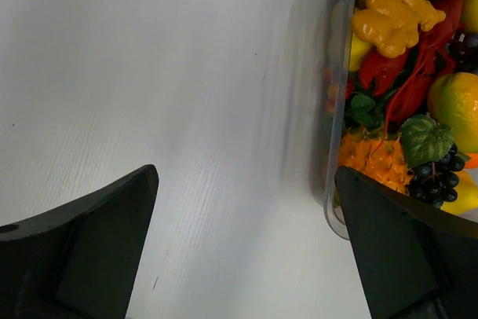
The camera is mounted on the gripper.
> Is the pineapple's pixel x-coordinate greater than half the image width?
yes
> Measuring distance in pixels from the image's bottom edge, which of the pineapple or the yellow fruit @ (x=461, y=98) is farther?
the yellow fruit
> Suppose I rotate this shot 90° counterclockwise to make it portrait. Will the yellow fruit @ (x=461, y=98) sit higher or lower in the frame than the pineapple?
higher
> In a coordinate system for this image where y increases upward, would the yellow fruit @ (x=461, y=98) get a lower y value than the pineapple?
no
